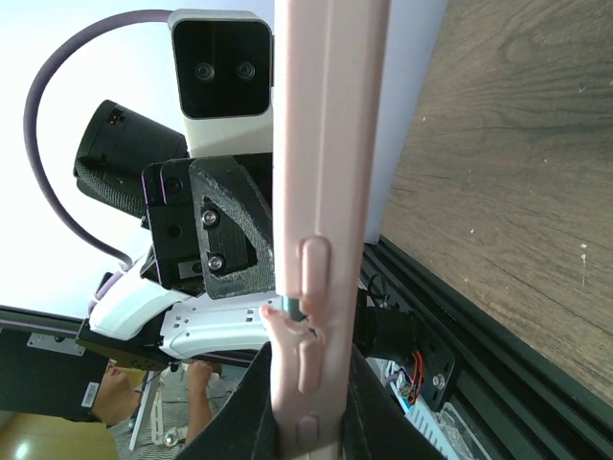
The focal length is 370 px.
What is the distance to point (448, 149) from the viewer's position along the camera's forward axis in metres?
0.507

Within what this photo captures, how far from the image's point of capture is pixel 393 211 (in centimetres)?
64.5

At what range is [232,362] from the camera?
2.147 feet

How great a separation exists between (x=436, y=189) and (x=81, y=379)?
0.862 meters

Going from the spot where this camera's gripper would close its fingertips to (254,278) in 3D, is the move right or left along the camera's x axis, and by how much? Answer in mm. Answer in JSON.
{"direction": "left", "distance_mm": 21}

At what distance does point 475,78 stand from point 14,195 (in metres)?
0.775

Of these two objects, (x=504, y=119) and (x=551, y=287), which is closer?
(x=551, y=287)

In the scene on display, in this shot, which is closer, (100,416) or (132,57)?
(132,57)

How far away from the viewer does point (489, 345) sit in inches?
13.90

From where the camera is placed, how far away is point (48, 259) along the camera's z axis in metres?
0.701

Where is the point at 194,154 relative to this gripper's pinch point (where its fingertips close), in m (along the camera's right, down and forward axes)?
(-0.054, -0.070, 0.084)

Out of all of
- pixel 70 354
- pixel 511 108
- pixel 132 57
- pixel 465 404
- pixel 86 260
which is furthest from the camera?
pixel 70 354

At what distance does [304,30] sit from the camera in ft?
0.124

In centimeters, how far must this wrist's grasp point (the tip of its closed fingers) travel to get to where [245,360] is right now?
60.4

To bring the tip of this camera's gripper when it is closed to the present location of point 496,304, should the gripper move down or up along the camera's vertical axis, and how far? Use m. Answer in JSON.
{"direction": "down", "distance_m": 0.037}

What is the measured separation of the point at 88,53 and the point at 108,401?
78.4cm

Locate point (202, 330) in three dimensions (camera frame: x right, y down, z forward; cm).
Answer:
(-12.7, 12.4, 46.3)

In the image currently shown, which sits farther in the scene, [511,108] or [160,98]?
[160,98]

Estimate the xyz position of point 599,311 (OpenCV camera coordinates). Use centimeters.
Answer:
(20.5, 5.7, 25.8)

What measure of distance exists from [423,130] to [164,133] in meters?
0.462

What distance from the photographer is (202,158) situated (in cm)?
16.5

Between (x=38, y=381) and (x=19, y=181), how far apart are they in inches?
17.63

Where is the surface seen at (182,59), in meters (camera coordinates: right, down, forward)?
(-0.052, -0.072, 0.158)

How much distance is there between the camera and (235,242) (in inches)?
6.50

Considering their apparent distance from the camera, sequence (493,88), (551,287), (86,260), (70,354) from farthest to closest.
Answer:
(70,354) → (86,260) → (493,88) → (551,287)

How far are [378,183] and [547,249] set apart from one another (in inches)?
17.49

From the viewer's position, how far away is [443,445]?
0.378 m
